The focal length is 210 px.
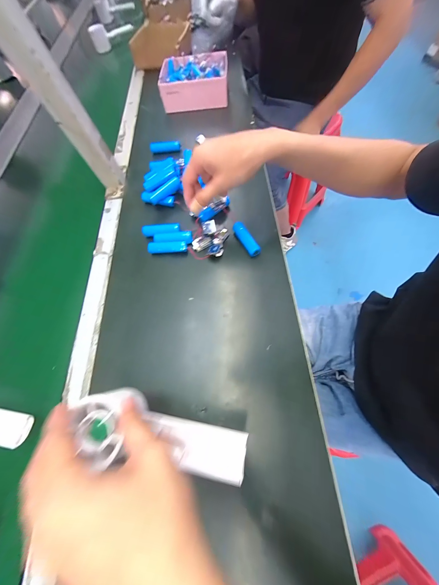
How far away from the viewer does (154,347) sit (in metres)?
0.51

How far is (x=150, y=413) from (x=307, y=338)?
1.062 feet

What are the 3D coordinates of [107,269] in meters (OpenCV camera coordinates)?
(-0.202, -0.041, 0.370)

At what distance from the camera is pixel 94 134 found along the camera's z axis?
1.189 ft

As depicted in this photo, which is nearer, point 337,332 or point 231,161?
point 231,161

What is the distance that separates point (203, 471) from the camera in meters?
0.18

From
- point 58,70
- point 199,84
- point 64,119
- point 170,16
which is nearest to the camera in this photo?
point 58,70

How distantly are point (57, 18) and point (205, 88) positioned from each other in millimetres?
1604

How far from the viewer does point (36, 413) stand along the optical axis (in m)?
0.68

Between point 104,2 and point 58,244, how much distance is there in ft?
3.17

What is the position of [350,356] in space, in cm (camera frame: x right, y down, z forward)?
(24.5, 12.0, 38.6)

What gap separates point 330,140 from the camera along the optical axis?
268 millimetres

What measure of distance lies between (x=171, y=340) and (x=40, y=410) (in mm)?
587

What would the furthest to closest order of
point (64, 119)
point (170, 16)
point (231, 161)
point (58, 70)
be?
1. point (170, 16)
2. point (64, 119)
3. point (58, 70)
4. point (231, 161)

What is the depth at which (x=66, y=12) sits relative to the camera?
3.755 ft

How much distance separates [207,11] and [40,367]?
4.132 feet

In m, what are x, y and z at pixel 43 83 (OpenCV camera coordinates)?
(-0.249, -0.296, 0.291)

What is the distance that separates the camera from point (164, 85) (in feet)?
1.60

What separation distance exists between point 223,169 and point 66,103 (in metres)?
0.28

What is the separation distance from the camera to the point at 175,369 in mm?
497

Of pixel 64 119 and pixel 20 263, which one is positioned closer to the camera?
pixel 64 119

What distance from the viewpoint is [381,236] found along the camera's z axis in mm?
1070
